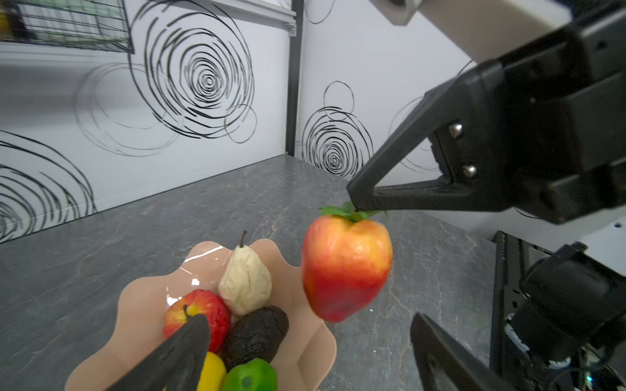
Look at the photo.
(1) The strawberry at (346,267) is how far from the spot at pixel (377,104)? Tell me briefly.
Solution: Roughly 63.5 cm.
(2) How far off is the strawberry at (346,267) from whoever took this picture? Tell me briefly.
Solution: Roughly 12.4 cm from the viewpoint.
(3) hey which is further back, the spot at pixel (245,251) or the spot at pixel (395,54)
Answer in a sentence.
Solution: The spot at pixel (395,54) is the more distant one.
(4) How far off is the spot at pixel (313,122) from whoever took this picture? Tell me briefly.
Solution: 82.2 cm.
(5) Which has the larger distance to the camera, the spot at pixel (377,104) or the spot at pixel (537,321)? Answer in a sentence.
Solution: The spot at pixel (377,104) is more distant.
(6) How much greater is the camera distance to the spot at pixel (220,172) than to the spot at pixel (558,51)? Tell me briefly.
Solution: 64.3 cm behind.
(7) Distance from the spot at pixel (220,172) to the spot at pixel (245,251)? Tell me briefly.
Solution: ~51.3 cm
